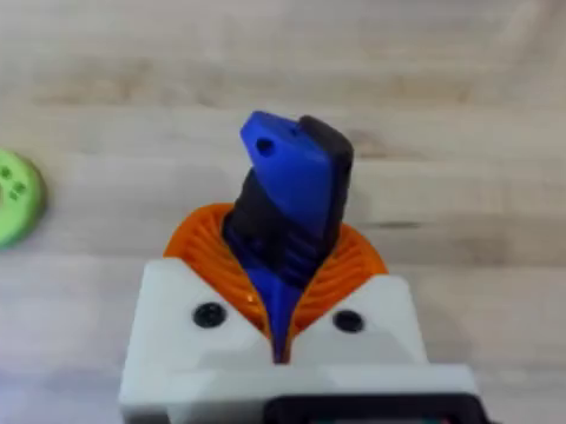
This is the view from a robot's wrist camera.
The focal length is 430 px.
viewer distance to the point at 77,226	39.4 centimeters
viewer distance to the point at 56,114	41.4 centimeters
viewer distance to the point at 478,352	37.5 centimeters
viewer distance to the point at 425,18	43.5 centimeters
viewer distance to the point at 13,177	38.2 centimeters
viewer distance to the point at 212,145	41.0 centimeters
